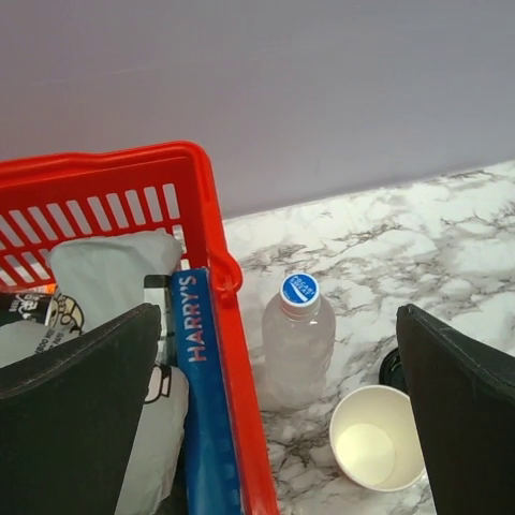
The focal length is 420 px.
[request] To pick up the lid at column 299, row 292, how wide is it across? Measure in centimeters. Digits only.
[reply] 2.8
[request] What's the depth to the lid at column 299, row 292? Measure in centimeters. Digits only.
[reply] 30.5
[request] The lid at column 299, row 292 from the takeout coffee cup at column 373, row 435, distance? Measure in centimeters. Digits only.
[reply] 22.8
